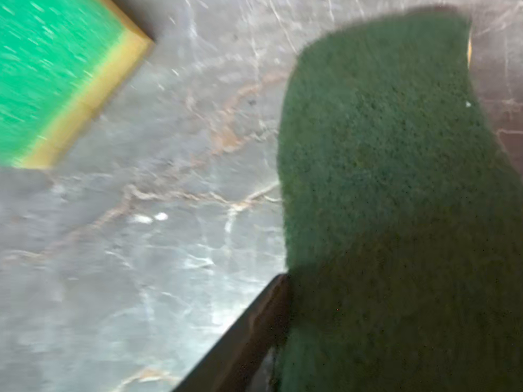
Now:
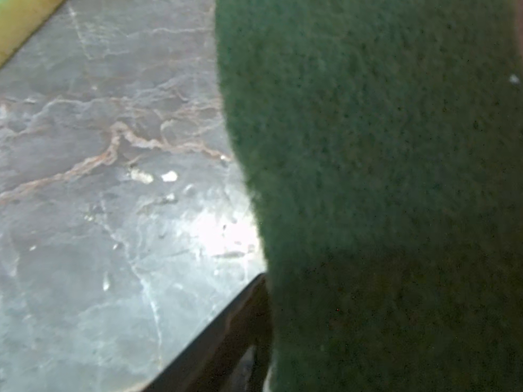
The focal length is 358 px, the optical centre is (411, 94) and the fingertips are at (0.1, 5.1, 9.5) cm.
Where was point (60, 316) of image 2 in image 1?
[88, 326]
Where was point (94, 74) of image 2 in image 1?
[116, 155]
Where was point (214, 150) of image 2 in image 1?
[189, 194]
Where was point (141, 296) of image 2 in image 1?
[142, 304]
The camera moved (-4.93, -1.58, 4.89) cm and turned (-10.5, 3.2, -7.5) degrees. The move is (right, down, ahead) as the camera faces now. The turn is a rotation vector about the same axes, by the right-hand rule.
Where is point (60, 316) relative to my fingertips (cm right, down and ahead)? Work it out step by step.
Same point in image 1: (88, 326)
Lens distortion: small
Without the rotation = (88, 326) rotated by (10.5, -3.2, 7.5) degrees = (57, 209)
Disparity in y = 209 − 316 = -107 px
Pixels from centre = 209 − 94 = 115 px
Depth = (focal length × move down − pixels from centre × move ahead) / disparity = (358 × (-1.58) − 115 × 4.89) / (-107) = (-565.64 − 562.35) / (-107) = -1127.99 / (-107) = 10.5 cm
Right of the camera ≈ -10.3 cm
Down from the camera ≈ 6.1 cm
Offset = (right, down, depth) − fingertips = (-10.3, 6.1, 10.5) − (0.1, 5.1, 9.5) = (-10.4, 1.0, 1.0) cm
Would closing now pinch that exact spot? no
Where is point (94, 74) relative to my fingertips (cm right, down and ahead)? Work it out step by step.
Same point in image 1: (116, 155)
Lens distortion: small, but non-square pixels can throw off triangulation
Depth by eye ≈ 10.0 cm
Right of the camera = (x − centre x) × depth / focal length = (94 − 411) × 10.0 / 358 = -8.9 cm
Down from the camera = (y − centre y) × depth / focal length = (74 − 94) × 10.0 / 358 = -0.6 cm
Offset = (right, down, depth) − fingertips = (-8.9, -0.6, 10.0) − (0.1, 5.1, 9.5) = (-9.0, -5.7, 0.5) cm
Would closing now pinch that exact spot? no
